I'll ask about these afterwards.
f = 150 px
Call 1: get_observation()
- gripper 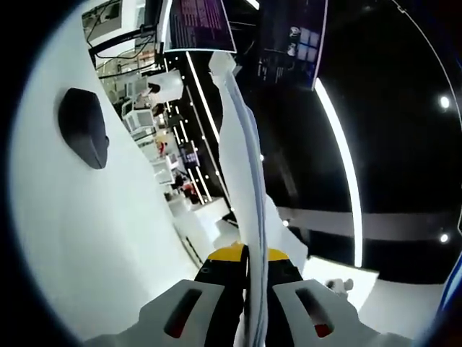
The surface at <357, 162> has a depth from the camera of 6 feet.
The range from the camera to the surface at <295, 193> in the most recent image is 10 feet.
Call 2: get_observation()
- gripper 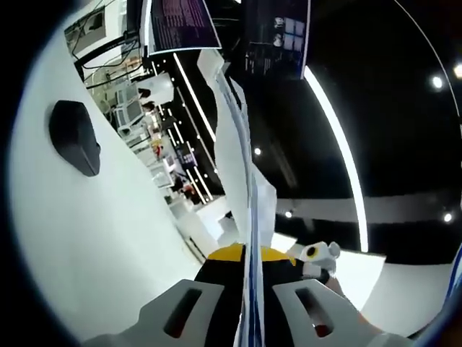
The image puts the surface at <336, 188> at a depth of 7 feet.
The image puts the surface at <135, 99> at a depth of 7 feet.
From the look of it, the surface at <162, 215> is 2 feet from the camera.
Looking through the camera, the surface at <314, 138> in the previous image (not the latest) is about 7 feet away.
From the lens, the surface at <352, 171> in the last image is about 5 feet away.
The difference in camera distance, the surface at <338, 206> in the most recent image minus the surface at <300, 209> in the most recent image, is -3 feet.
